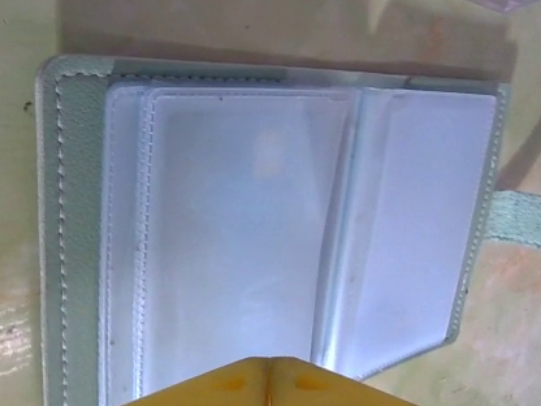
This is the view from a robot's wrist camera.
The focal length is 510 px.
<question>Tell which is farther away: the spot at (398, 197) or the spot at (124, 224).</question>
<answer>spot at (398, 197)</answer>
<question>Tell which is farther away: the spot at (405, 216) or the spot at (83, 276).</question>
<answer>spot at (405, 216)</answer>
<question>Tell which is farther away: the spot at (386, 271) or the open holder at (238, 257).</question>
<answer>spot at (386, 271)</answer>
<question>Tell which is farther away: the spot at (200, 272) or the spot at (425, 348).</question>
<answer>spot at (425, 348)</answer>
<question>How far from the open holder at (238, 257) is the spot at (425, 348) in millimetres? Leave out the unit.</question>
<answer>105</answer>
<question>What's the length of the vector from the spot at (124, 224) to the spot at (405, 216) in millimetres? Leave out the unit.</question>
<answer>91</answer>
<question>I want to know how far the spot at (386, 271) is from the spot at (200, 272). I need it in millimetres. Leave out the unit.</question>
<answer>69</answer>
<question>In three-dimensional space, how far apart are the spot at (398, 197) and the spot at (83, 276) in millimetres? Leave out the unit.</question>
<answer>93</answer>
